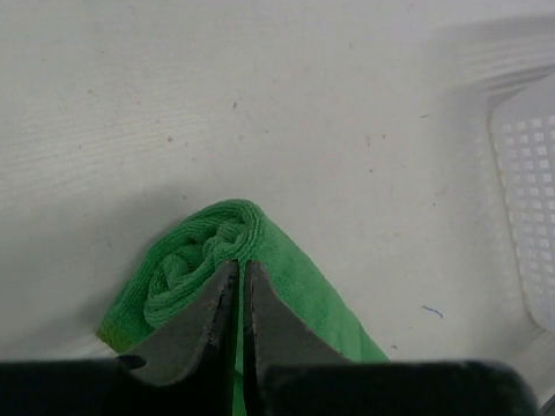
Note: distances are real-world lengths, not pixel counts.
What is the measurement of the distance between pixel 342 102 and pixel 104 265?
17.8 centimetres

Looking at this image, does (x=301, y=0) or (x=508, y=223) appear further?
(x=508, y=223)

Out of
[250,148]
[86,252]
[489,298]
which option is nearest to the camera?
[86,252]

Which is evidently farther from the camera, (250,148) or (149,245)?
(250,148)

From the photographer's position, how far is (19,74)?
0.644ft

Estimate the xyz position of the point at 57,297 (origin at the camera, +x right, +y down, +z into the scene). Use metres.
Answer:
(-0.099, 0.040, 0.202)

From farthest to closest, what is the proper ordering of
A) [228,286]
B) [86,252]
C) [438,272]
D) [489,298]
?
[489,298] > [438,272] > [86,252] > [228,286]

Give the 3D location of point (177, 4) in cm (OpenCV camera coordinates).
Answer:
(-5.4, -11.0, 23.7)

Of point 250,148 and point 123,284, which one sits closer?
point 123,284

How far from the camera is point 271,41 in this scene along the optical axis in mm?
268

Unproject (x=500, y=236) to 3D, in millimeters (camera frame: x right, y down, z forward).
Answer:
(187, 24, 381)

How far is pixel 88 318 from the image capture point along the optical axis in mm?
208

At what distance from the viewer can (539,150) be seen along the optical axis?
0.33 metres

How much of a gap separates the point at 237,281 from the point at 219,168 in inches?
5.08

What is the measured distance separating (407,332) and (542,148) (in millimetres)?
168

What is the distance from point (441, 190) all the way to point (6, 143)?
0.29 m

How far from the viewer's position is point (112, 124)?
8.55 inches

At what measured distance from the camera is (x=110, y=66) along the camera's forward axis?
21.7 centimetres

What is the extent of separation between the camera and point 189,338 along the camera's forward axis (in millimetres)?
85

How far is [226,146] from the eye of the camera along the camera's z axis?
24.9cm

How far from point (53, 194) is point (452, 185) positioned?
281 mm

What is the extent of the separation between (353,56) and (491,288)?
0.22m

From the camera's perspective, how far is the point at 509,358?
1.252 feet
